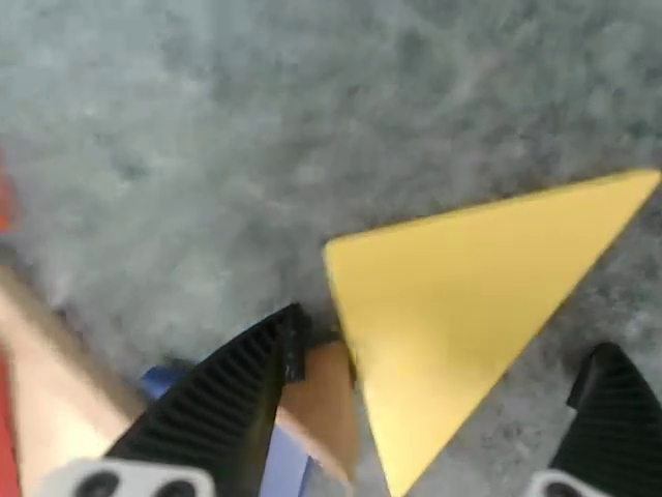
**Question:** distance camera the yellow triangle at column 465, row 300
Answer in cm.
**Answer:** Its depth is about 11.1 cm.

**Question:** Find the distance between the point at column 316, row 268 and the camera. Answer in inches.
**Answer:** Depth: 4.6 in.

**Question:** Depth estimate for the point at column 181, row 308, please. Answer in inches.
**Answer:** Roughly 5.0 in.

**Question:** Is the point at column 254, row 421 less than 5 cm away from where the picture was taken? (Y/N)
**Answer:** N

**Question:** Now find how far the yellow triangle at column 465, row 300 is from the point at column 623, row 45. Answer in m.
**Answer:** It comes to 0.061 m.

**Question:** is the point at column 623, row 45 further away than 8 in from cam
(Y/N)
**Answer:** N

